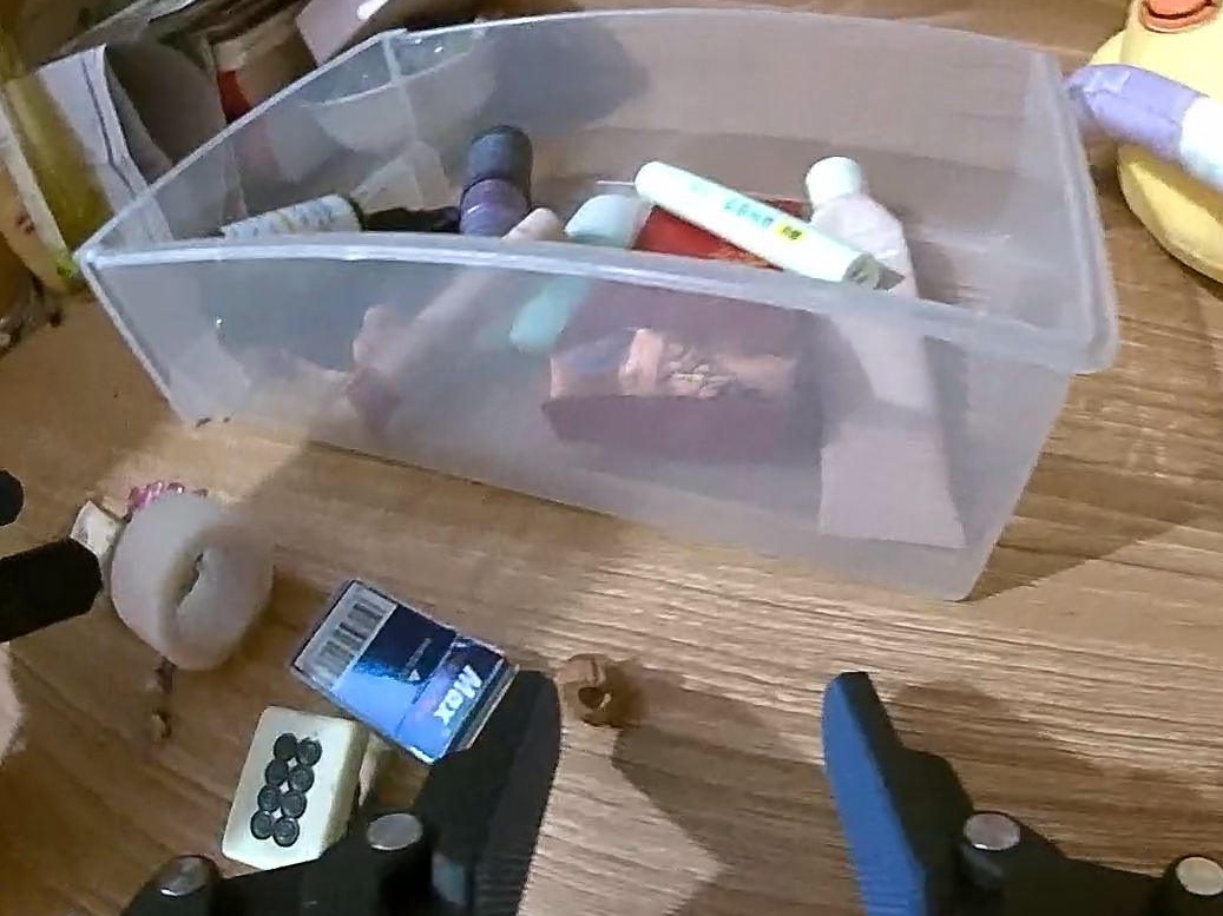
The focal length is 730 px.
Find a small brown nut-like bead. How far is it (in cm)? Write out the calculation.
Pixel: (590, 680)
Edge pixels: (575, 657), (615, 726)
Apparent size = √((615 - 575)² + (726 - 657)²) = 80 px
True size ≈ 1.6 cm
Depth = focal length × true size / apparent size = 730 × 1.6 / 80 = 14.6 cm
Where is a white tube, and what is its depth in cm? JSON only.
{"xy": [747, 223], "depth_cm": 20.1}
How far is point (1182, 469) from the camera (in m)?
0.160
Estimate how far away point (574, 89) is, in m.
0.234
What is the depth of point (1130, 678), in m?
0.129
